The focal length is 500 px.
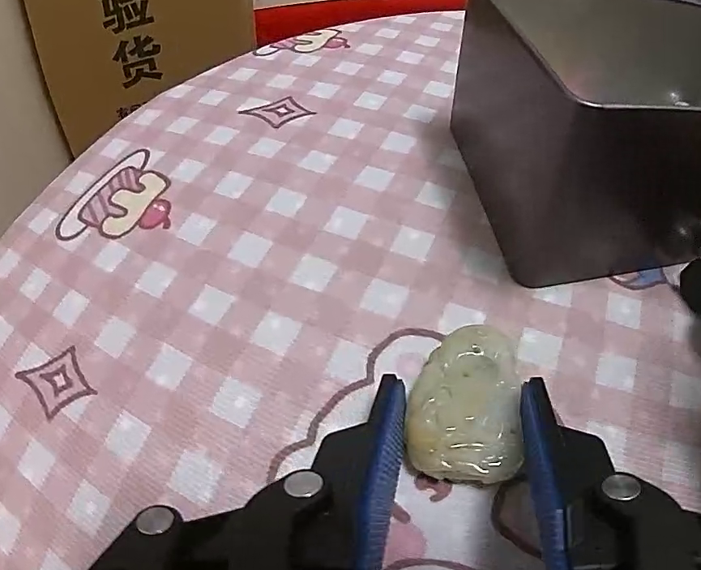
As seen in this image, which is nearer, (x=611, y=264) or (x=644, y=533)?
(x=644, y=533)

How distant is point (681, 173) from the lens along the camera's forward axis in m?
0.113

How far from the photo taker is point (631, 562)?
0.056 meters

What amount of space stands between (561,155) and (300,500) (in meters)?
0.096

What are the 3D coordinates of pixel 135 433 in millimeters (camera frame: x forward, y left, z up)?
(127, 62, -40)

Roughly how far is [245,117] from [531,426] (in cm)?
17.7

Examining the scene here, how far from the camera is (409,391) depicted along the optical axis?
132 millimetres

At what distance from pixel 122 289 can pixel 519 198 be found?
131 mm

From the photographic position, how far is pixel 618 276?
5.92 inches

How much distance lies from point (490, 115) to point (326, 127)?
7.7cm

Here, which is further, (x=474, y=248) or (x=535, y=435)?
(x=474, y=248)

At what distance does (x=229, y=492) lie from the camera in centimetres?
11.6

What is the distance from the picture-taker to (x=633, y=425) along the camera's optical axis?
0.118 meters

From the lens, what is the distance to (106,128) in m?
0.954

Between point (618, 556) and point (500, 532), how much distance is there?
0.161ft

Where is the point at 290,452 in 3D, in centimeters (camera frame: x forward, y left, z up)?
(12.3, 1.7, -4.2)

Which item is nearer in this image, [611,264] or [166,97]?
[611,264]

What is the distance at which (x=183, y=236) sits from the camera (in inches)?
6.72

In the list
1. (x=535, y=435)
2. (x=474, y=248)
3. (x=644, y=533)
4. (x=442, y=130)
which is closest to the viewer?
(x=644, y=533)

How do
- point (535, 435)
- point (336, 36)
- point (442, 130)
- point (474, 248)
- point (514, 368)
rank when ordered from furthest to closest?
point (336, 36), point (442, 130), point (474, 248), point (514, 368), point (535, 435)

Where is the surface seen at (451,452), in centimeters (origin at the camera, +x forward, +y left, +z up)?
(11.2, -2.3, -4.0)

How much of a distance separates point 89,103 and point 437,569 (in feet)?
3.533

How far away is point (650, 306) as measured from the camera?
0.465 ft
